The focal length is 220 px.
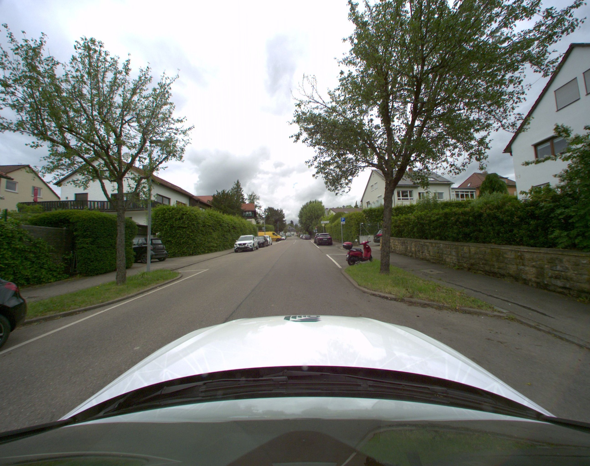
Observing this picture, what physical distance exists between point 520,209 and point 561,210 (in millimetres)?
1362

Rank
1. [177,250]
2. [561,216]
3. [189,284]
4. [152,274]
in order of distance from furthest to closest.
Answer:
[177,250], [152,274], [189,284], [561,216]

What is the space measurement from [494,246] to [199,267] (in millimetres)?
11885

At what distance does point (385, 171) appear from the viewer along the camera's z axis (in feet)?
24.5

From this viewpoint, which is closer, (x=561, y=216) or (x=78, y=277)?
(x=561, y=216)

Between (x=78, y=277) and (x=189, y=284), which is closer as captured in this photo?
(x=189, y=284)

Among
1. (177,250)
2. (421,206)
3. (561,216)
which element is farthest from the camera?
(177,250)

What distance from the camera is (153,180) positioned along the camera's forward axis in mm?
8937

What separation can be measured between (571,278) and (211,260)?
49.5 feet

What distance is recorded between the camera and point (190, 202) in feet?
103

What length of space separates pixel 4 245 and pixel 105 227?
2.98m

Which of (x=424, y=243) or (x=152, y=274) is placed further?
(x=424, y=243)

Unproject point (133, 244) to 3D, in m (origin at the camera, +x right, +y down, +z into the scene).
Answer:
(-8.72, 0.66, 11.61)

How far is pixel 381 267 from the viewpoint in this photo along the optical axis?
23.8 feet

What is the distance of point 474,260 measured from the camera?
23.4 ft

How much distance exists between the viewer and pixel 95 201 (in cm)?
2371

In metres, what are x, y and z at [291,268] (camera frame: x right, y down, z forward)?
(-0.32, 1.61, 9.77)

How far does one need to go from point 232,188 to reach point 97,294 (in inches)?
3069

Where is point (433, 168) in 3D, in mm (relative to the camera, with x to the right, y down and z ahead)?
(4648, -2148, 7612)

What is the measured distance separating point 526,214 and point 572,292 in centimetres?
205

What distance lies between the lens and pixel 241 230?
1181 inches

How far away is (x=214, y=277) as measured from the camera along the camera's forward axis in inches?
324

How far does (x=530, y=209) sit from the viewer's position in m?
5.52
